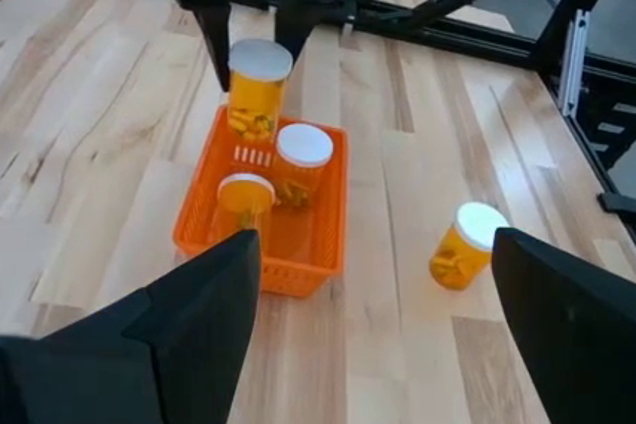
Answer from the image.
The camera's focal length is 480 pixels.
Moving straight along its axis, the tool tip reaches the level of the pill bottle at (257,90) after 0.232 m.
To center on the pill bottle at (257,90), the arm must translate left.
